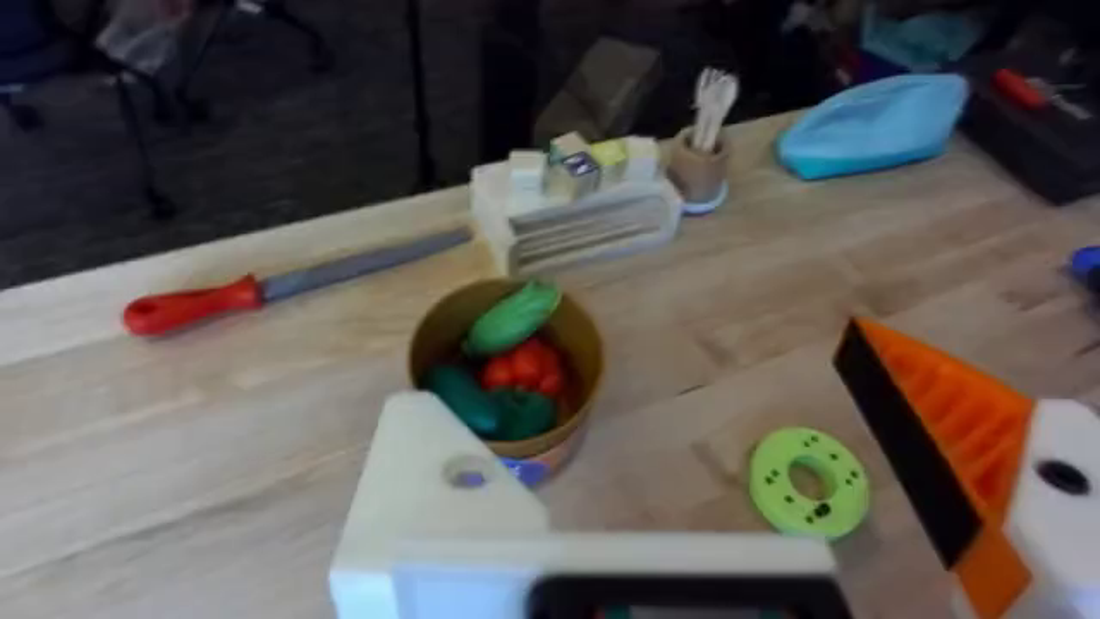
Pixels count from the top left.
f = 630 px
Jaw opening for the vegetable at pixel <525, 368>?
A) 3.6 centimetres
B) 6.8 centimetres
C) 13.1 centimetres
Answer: A) 3.6 centimetres
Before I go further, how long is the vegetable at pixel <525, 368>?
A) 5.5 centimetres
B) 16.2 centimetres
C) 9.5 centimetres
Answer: A) 5.5 centimetres
